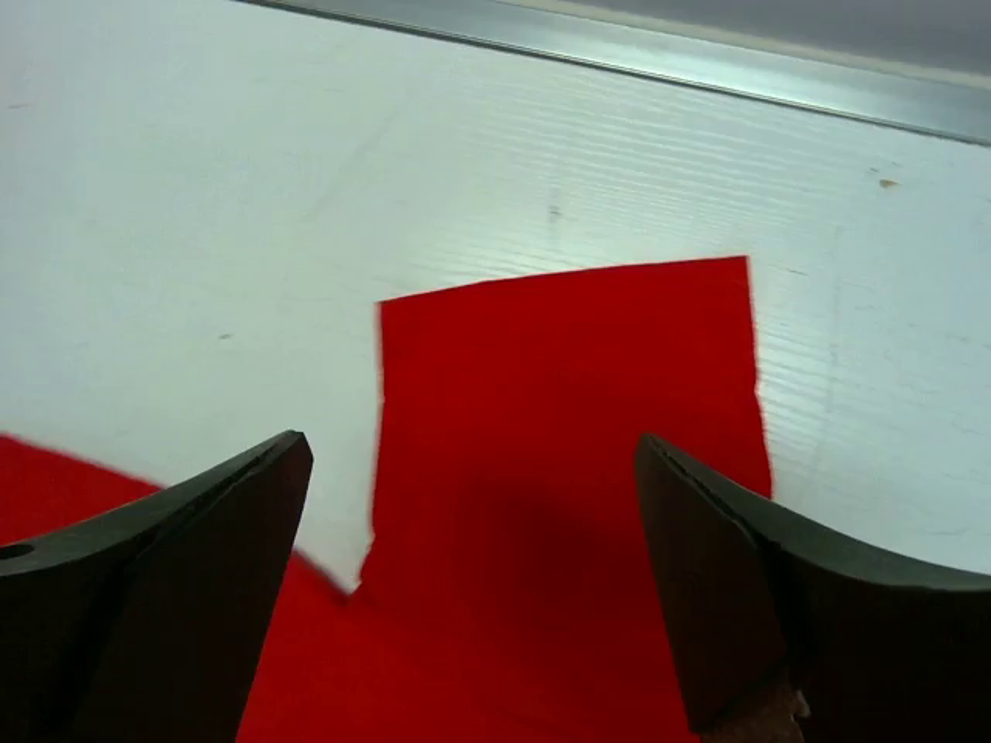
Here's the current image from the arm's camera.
Align with the short sleeve at [573, 404]: left or right?
Answer: Right
How far is the short sleeve at [573, 404] beyond where the jaws currently end, along the gripper axis?
Answer: 0.075 meters
